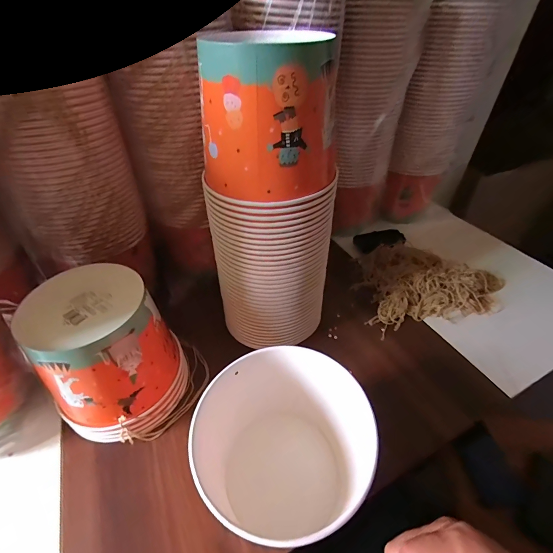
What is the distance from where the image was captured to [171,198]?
1.587ft

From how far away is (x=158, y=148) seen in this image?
1.429ft

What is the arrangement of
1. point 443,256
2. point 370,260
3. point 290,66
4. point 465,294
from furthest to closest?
1. point 443,256
2. point 370,260
3. point 465,294
4. point 290,66

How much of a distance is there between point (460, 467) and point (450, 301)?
1.060ft

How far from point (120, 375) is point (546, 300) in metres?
0.915

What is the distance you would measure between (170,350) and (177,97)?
32.5cm

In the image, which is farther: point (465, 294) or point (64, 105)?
point (465, 294)

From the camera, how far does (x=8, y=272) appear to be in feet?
1.441

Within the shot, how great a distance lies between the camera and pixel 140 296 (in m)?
0.353

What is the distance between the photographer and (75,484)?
357 millimetres

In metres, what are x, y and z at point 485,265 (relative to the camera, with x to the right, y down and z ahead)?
(0.551, -0.028, 0.815)

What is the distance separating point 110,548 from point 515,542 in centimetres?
64.4

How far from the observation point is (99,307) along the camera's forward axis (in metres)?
0.351

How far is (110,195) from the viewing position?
0.431 m

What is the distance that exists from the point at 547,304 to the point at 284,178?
2.622ft

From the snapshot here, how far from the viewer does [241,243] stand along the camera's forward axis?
16.27 inches

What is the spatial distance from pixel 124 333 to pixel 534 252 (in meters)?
2.372

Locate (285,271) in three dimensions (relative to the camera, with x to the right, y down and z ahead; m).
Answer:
(0.013, -0.007, 0.426)

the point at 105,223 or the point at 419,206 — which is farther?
the point at 419,206

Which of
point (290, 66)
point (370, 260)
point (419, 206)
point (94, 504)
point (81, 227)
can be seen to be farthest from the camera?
point (419, 206)

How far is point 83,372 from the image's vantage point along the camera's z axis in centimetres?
31.5

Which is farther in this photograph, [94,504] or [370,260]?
[370,260]

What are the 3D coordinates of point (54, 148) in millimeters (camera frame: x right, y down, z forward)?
(-261, -151, 363)
